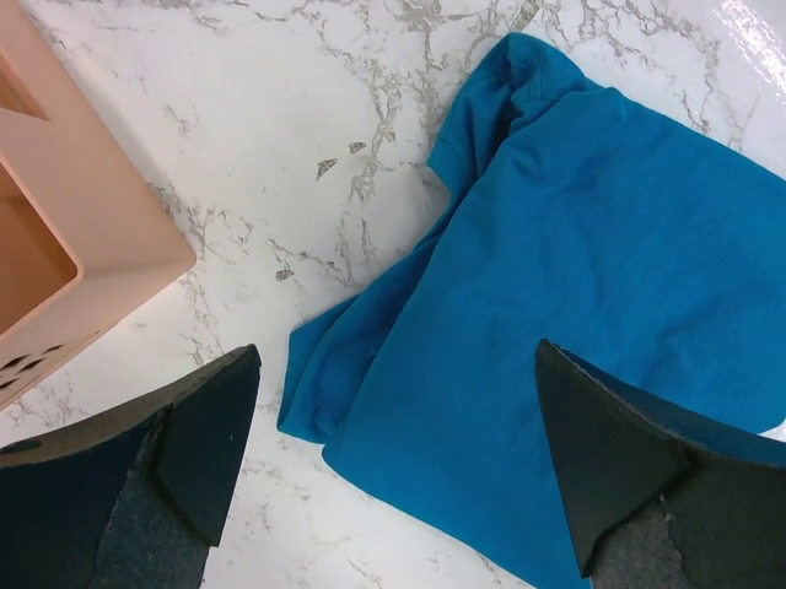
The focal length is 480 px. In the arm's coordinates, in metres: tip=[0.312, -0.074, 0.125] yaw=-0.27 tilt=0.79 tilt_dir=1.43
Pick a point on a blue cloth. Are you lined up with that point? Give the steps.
Blue cloth: at (604, 232)
Going straight down, the gripper lands at: (417, 321)
Gap right in the image ~ 0.086 m
Gap up in the image ~ 0.040 m
Image right, in the arm's axes = (cos(yaw), sin(yaw)) = (cos(-0.27), sin(-0.27)) = (0.964, -0.267)
Image up, in the arm's axes = (-sin(yaw), cos(yaw)) = (0.267, 0.964)
Move = gap right * image right + gap up * image up = 0.086 * (0.964, -0.267) + 0.040 * (0.267, 0.964) = (0.094, 0.016) m
Target = tip + move = (0.312, -0.074) + (0.094, 0.016) = (0.406, -0.058) m
Distance to move = sqrt(0.094**2 + 0.016**2) = 0.095 m
Lined up (within 0.02 m)? 0.095 >= 0.02, so no
